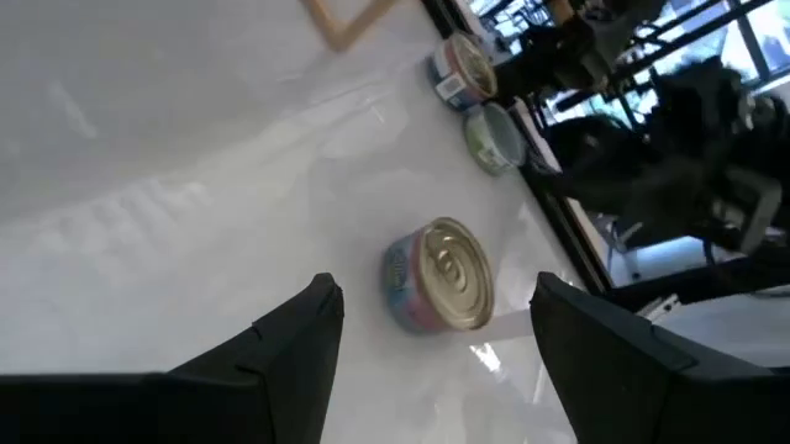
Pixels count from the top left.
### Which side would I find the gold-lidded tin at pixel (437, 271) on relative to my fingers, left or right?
Right, judging by the image.

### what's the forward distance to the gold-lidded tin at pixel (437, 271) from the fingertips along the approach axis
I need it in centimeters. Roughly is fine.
Roughly 15 cm ahead of the tips.

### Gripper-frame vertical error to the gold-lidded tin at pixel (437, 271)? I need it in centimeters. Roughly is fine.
Move 7 cm down.

